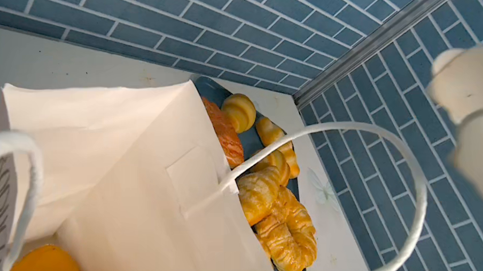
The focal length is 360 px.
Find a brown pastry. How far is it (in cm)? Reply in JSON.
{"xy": [286, 232], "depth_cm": 55.1}
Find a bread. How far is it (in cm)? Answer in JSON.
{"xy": [240, 110], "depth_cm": 66.7}
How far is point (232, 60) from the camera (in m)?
0.764
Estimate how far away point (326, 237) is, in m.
0.783
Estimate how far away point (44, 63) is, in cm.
50.8
